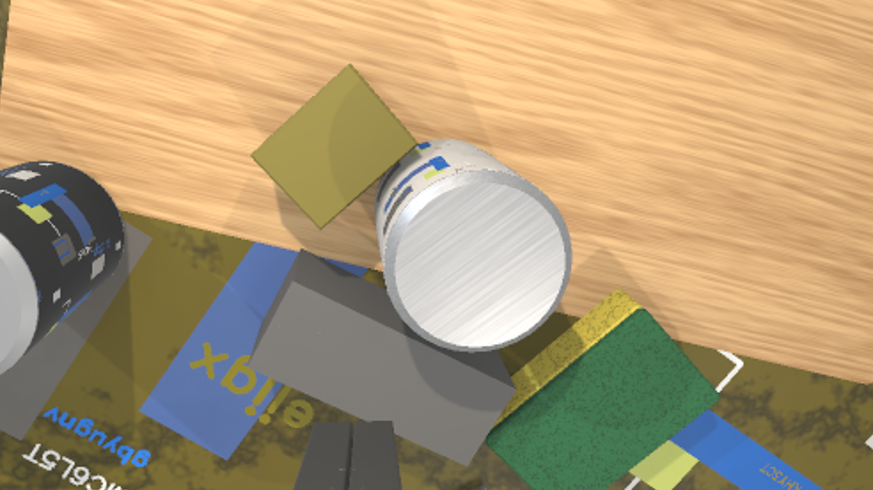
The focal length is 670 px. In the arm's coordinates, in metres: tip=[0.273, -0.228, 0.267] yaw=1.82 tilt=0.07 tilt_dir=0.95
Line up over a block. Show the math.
Block: pixel (377, 361)
Spot straight below the gripper: (351, 233)
Gap right in the image ≈ 0.010 m
Gap up in the image ≈ -0.050 m
Image right, in the arm's axes = (cos(yaw), sin(yaw)) = (cos(1.82), sin(1.82)) = (-0.247, 0.969)
Image up, in the arm's axes = (-sin(yaw), cos(yaw)) = (-0.969, -0.247)
Move = gap right × image right + gap up × image up = 0.010 × (-0.247, 0.969) + (-0.050) × (-0.969, -0.247) = (0.046, 0.022) m
Goal = tip + move = (0.273, -0.228) + (0.046, 0.022) = (0.319, -0.206) m
Length of the move = √(0.046² + 0.022²) = 0.051 m
Lined up already (within 0.02 m)? 0.051 ≥ 0.02, so no
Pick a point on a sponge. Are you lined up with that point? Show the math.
Sponge: pixel (597, 403)
Spot straight below the gripper: (351, 233)
Gap right in the image ≈ 0.128 m
Gap up in the image ≈ -0.090 m
Image right, in the arm's axes = (cos(yaw), sin(yaw)) = (cos(1.82), sin(1.82)) = (-0.247, 0.969)
Image up, in the arm's axes = (-sin(yaw), cos(yaw)) = (-0.969, -0.247)
Move = gap right × image right + gap up × image up = 0.128 × (-0.247, 0.969) + (-0.090) × (-0.969, -0.247) = (0.056, 0.146) m
Goal = tip + move = (0.273, -0.228) + (0.056, 0.146) = (0.329, -0.082) m
Length of the move = √(0.056² + 0.146²) = 0.156 m
Lined up (within 0.02 m)? 0.156 ≥ 0.02, so no
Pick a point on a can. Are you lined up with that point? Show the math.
Can: pixel (469, 247)
Spot straight below the gripper: (351, 233)
Gap right in the image ≈ 0.046 m
Gap up in the image ≈ 0.021 m (as if seen from straight overhead; perspective puts the point's pixel below the landing spot)
Image right, in the arm's axes = (cos(yaw), sin(yaw)) = (cos(1.82), sin(1.82)) = (-0.247, 0.969)
Image up, in the arm's axes = (-sin(yaw), cos(yaw)) = (-0.969, -0.247)
Move = gap right × image right + gap up × image up = 0.046 × (-0.247, 0.969) + 0.021 × (-0.969, -0.247) = (-0.032, 0.039) m
Goal = tip + move = (0.273, -0.228) + (-0.032, 0.039) = (0.241, -0.189) m
Length of the move = √((-0.032)² + 0.039²) = 0.050 m
Lined up (within 0.02 m)? 0.050 ≥ 0.02, so no
